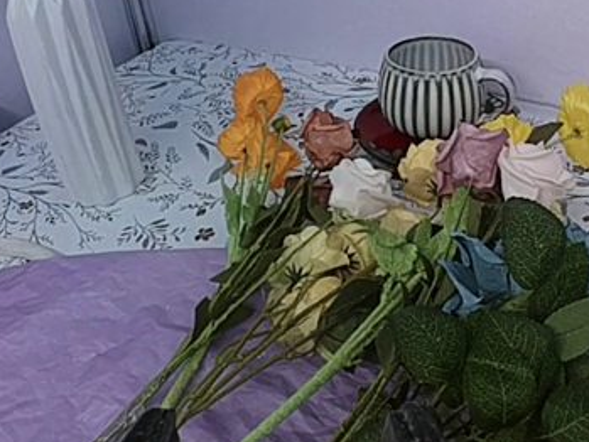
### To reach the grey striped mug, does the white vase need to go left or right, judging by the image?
right

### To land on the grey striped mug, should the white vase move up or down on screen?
down

